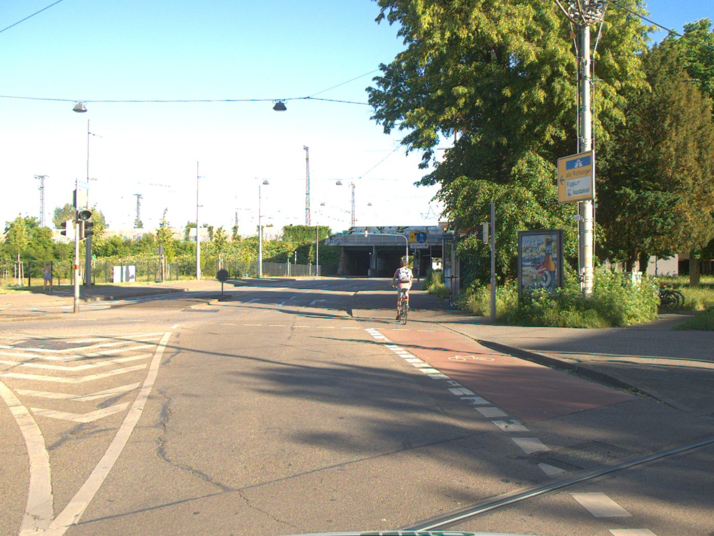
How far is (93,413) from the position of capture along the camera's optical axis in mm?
7743

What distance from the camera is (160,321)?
806 inches

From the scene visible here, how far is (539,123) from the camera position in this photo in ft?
79.5

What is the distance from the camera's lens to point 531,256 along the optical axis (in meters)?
21.2

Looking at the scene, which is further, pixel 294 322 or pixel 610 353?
pixel 294 322

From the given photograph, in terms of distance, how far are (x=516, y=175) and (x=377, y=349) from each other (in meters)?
13.2

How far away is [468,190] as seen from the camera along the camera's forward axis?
26.3 m

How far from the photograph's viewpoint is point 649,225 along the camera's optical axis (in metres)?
25.8

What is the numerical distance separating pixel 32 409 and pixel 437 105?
19.6 metres

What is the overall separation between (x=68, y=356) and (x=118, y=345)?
64.9 inches

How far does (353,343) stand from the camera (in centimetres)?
1527

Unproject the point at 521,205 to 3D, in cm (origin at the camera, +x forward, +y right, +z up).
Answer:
(2482, 573, 207)

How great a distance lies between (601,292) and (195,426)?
1539 centimetres

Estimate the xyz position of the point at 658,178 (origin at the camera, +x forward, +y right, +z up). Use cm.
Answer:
(2628, 1116, 313)

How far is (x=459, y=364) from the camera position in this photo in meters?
11.9

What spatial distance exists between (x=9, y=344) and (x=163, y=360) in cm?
357

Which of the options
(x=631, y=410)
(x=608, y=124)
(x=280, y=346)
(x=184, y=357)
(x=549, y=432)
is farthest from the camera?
(x=608, y=124)

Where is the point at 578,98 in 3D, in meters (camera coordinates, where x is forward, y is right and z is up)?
(22.43, 6.97, 5.08)

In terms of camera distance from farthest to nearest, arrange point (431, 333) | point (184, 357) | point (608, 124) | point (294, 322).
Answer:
point (608, 124)
point (294, 322)
point (431, 333)
point (184, 357)

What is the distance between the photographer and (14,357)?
11361 millimetres

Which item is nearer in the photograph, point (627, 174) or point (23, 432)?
point (23, 432)

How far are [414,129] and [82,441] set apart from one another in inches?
762

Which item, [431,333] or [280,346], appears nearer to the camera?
[280,346]
